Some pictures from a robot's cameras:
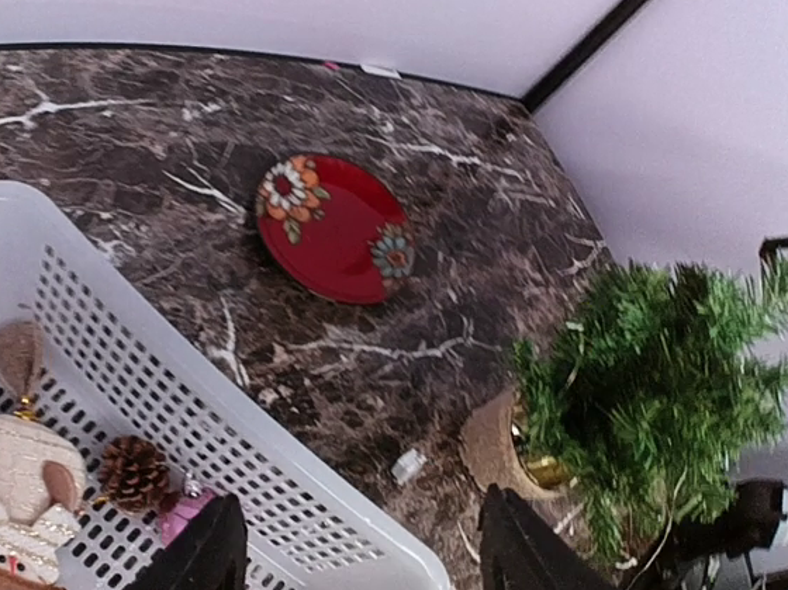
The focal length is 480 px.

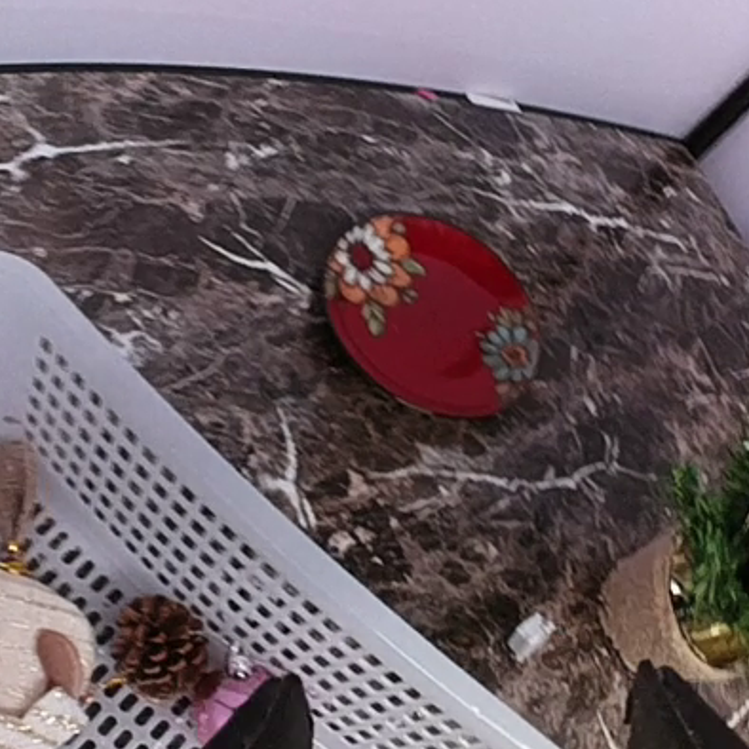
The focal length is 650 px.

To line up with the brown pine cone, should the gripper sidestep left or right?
left
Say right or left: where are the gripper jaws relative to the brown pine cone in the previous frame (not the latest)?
right
